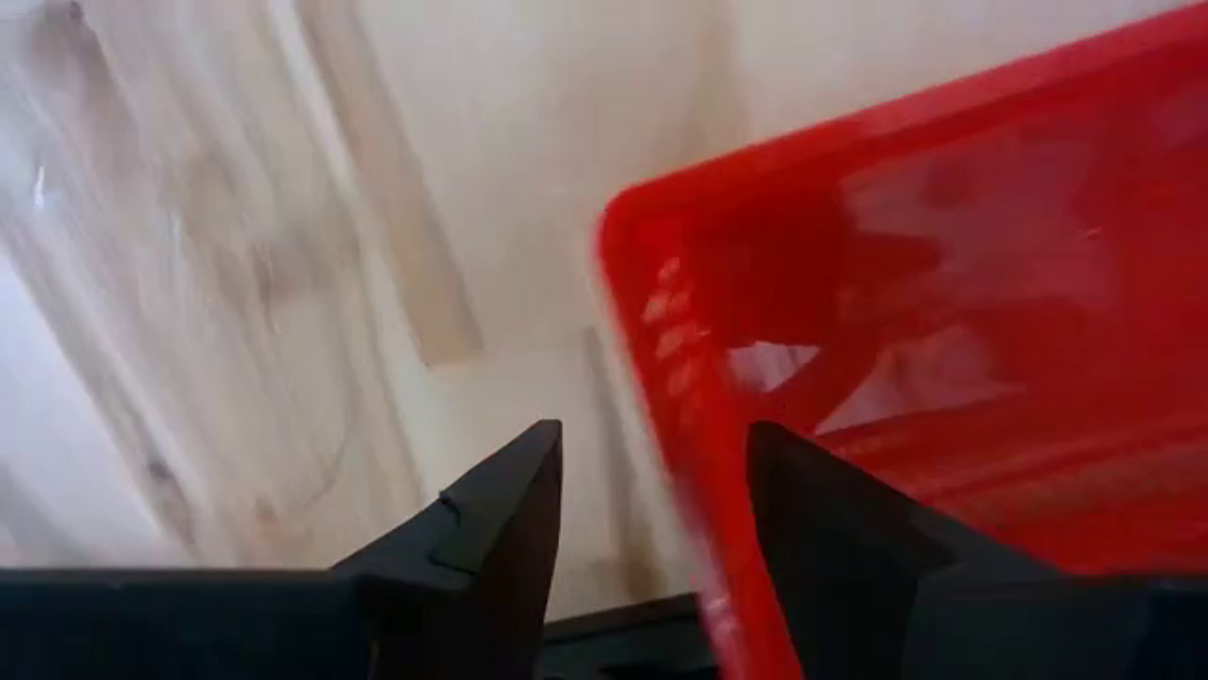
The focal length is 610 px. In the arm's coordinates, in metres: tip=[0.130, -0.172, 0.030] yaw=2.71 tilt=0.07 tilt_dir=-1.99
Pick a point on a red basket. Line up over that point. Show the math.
Red basket: pixel (908, 282)
Going straight down, the gripper lands at: (651, 380)
Gap right in the image ≈ 0.061 m
Gap up in the image ≈ 0.024 m
Image right, in the arm's axes = (cos(yaw), sin(yaw)) = (cos(2.71), sin(2.71)) = (-0.908, 0.418)
Image up, in the arm's axes = (-sin(yaw), cos(yaw)) = (-0.418, -0.908)
Move = gap right × image right + gap up × image up = 0.061 × (-0.908, 0.418) + 0.024 × (-0.418, -0.908) = (-0.065, 0.004) m
New position = tip + move = (0.130, -0.172) + (-0.065, 0.004) = (0.065, -0.168) m
Length of the move = √((-0.065)² + 0.004²) = 0.065 m
Lined up before moving (within 0.02 m)? 0.065 ≥ 0.02, so no
